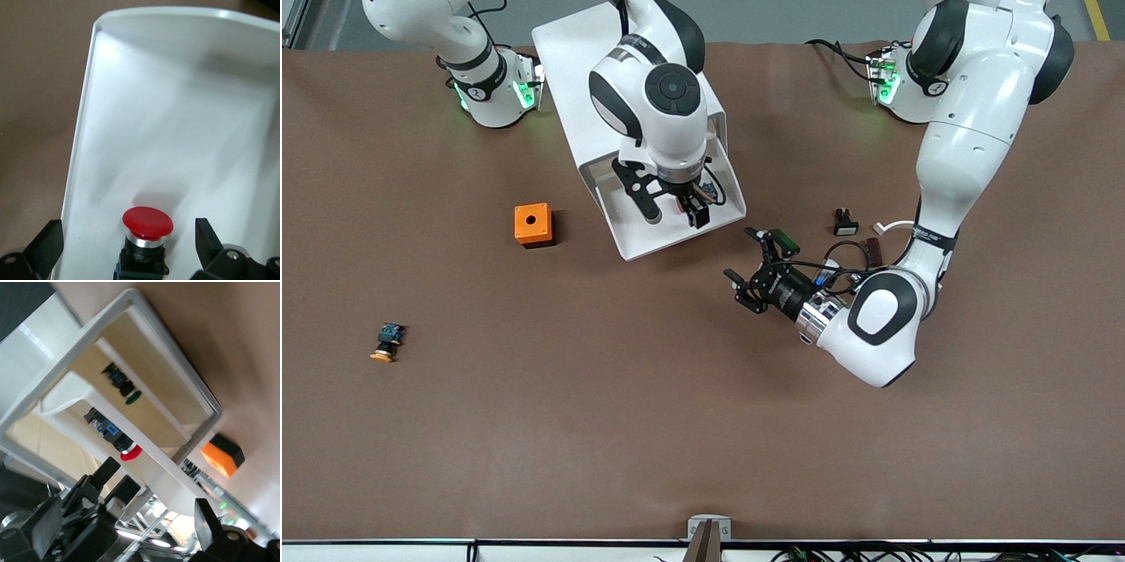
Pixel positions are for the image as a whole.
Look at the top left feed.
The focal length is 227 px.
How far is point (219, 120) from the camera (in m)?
0.183
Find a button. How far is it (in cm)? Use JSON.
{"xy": [147, 222], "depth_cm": 16.9}
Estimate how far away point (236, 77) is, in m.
0.180
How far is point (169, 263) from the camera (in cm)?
19.9
